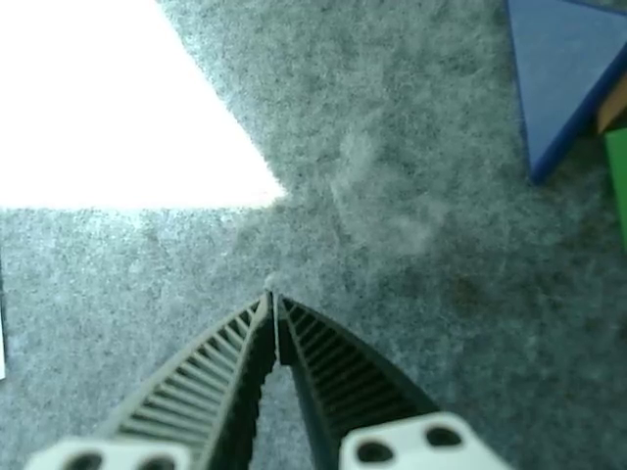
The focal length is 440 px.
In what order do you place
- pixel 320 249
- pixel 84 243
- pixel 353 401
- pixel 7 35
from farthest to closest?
1. pixel 7 35
2. pixel 84 243
3. pixel 320 249
4. pixel 353 401

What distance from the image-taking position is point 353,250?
5.74 inches

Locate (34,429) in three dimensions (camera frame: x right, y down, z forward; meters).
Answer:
(-0.109, 0.076, 0.173)

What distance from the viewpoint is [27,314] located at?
0.604 feet

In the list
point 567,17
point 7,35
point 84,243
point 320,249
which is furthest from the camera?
point 7,35

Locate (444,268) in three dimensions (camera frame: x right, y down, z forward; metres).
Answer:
(0.040, 0.010, 0.135)

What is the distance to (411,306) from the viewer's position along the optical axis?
0.136 metres

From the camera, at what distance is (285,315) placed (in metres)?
0.114

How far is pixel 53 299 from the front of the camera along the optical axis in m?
0.182

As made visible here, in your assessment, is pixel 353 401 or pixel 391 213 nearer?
pixel 353 401

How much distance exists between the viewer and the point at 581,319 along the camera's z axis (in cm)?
12.2

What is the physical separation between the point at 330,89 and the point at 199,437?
0.122 meters

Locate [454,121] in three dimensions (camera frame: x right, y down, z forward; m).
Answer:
(0.045, -0.037, 0.142)

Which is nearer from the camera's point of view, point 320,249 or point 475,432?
point 475,432

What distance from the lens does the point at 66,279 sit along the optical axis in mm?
181

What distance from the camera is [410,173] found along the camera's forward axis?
0.144m

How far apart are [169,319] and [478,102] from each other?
13.0 cm

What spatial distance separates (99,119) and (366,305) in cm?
13.9

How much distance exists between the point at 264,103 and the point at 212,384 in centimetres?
11.1

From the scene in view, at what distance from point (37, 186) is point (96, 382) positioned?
3.56 inches

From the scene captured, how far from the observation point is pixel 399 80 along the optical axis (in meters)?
0.151

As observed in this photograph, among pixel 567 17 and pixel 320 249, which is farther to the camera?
pixel 320 249

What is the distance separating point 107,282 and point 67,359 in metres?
0.034
